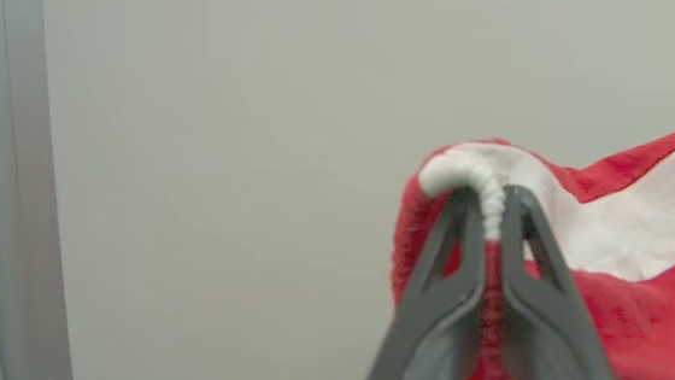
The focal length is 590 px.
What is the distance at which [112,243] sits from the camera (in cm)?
41.2

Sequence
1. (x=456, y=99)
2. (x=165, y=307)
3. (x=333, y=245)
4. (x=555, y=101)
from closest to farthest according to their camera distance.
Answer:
(x=165, y=307) → (x=333, y=245) → (x=456, y=99) → (x=555, y=101)

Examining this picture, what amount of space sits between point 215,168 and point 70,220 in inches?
3.61

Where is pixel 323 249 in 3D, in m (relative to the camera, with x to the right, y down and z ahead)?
(-0.010, 0.047, 0.493)

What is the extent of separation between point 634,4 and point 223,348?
60.5 cm

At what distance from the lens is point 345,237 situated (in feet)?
1.642

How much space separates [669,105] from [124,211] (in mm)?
701

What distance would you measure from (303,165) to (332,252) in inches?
3.10

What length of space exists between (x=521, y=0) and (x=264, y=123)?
0.300 metres

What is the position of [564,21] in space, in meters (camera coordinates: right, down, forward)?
(0.246, -0.187, 0.605)

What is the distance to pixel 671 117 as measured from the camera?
2.483ft

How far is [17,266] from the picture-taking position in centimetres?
38.7

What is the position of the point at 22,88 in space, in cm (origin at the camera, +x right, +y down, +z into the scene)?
(-17.5, -5.8, 37.3)

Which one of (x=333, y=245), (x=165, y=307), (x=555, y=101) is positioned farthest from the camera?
(x=555, y=101)

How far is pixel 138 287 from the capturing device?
0.424m

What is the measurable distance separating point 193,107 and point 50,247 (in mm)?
120

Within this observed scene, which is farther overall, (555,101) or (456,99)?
(555,101)

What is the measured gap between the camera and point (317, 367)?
51.0cm

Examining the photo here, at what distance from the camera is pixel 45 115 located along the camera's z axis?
0.381 meters

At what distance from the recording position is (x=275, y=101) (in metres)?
0.449

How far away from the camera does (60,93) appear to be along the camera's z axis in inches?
15.06

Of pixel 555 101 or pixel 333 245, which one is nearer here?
pixel 333 245
